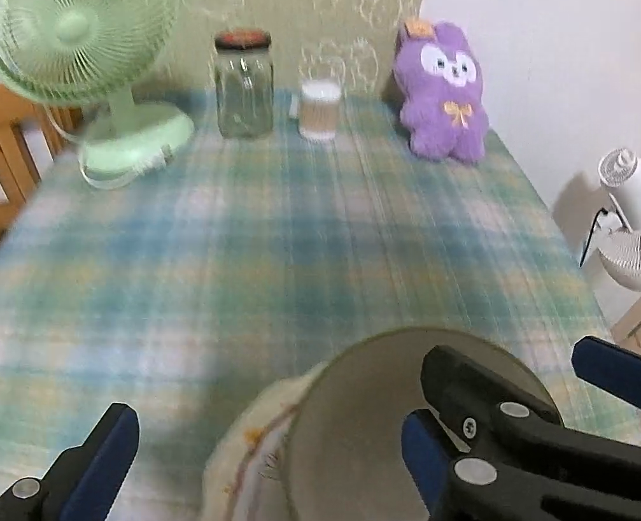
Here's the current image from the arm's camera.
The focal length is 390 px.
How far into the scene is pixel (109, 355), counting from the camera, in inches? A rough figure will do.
11 in.
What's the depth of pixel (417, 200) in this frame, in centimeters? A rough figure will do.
45 cm.
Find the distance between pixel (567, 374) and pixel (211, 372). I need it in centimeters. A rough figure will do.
33 cm.
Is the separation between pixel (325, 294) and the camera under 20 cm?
No.
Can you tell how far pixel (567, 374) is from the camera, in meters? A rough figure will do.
0.31 m.
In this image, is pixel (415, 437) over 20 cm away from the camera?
No.
